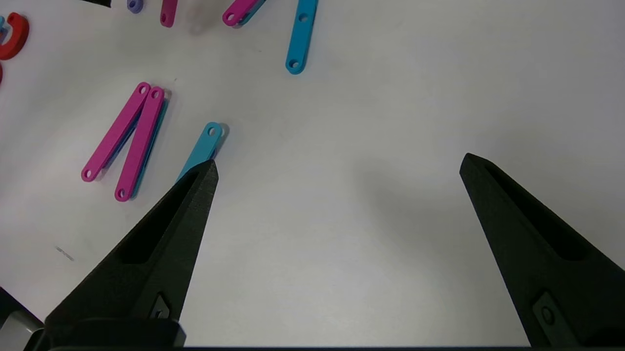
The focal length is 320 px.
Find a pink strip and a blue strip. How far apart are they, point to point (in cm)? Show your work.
Pink strip: at (114, 137), depth ≈ 34.9 cm
Blue strip: at (302, 16), depth ≈ 31.7 cm
Gap in the image plane ≈ 24.0 cm
Depth gap = 34.9 - 31.7 = 3.2 cm
Total distance = √(gap in the image plane² + depth gap²) = √(24.0² + 3.2²) = 24.2 cm
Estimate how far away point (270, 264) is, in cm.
28.0
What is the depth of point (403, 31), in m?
0.289
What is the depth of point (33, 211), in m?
0.380
